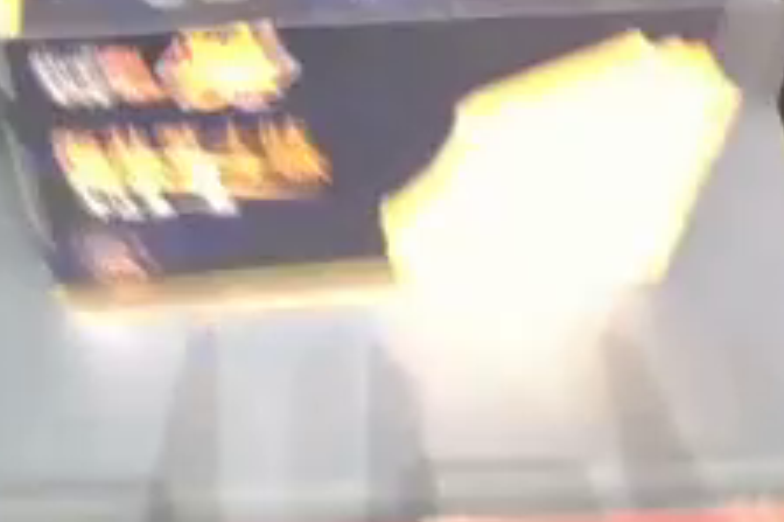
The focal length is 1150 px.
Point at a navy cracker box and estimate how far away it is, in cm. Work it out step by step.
Location: (372, 82)
Edges: (5, 103), (736, 77)
Size in the image = √((736 - 5)² + (103 - 77)²) = 731 px
Actual size ≈ 15.7 cm
Distance from the camera = focal length · actual size / size in the image = 1150 · 15.7 / 731 = 24.7 cm
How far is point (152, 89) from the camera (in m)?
0.236
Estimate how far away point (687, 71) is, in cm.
24.9
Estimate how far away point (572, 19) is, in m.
0.235
